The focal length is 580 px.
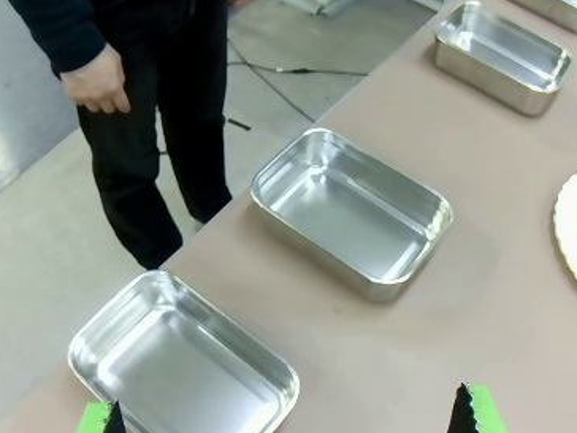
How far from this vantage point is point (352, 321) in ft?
1.802

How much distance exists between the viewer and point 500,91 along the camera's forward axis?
2.357ft

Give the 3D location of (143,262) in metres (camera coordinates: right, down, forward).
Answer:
(-0.381, 0.119, 1.478)

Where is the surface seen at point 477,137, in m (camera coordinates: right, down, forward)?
(0.239, -0.101, 0.696)

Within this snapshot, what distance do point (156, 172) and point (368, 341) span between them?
0.788 m

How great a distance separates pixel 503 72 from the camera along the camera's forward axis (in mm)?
696

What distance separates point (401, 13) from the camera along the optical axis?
2315 millimetres

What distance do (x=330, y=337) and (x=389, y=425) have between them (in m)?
0.102

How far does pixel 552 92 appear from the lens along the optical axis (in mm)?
688

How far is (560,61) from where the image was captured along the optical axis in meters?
0.743

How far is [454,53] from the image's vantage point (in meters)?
0.728

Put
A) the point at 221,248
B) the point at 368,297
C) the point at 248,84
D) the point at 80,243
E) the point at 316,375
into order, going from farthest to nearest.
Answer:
the point at 248,84, the point at 80,243, the point at 221,248, the point at 368,297, the point at 316,375

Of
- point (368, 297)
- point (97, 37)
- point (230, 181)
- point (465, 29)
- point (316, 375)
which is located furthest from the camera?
point (230, 181)

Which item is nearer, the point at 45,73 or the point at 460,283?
the point at 460,283

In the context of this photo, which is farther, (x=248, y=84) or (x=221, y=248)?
(x=248, y=84)

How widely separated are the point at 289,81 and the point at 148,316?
64.25 inches

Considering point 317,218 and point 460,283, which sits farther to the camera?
point 317,218

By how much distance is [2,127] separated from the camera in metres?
1.944

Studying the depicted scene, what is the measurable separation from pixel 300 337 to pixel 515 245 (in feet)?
0.864

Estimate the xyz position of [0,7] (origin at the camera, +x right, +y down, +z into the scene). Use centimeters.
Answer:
(-136.2, -103.6, 241.2)

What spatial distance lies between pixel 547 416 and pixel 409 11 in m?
2.133

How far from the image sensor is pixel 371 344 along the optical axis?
0.535 metres

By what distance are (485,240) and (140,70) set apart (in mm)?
634
